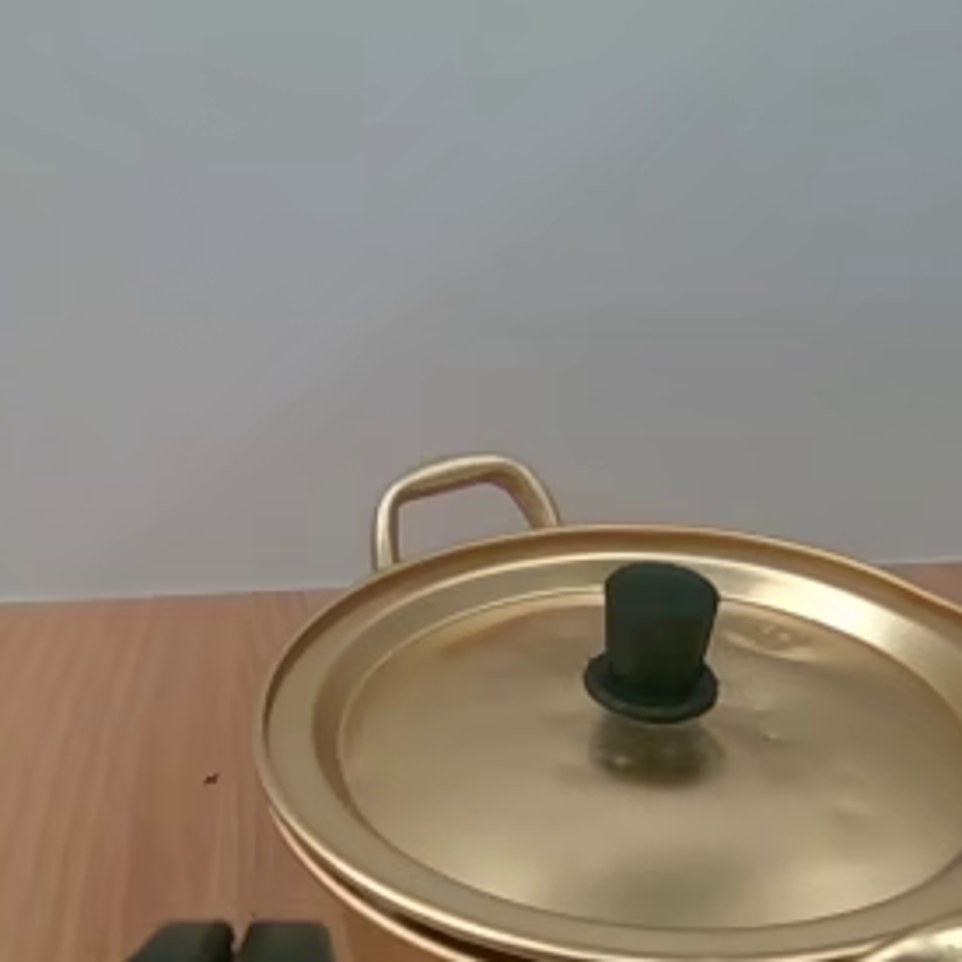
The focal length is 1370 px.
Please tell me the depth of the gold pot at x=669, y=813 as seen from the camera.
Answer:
0.257 metres.
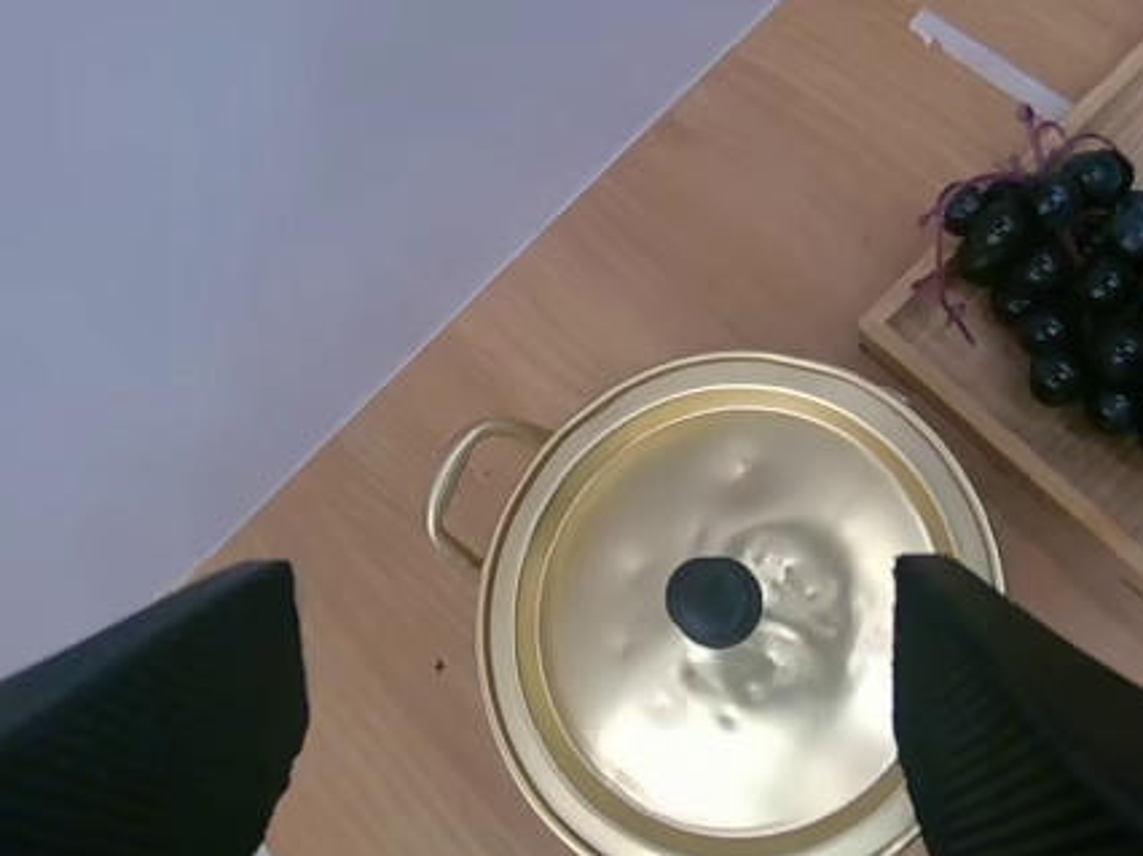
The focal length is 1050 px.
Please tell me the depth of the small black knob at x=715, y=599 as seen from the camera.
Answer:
0.305 metres.
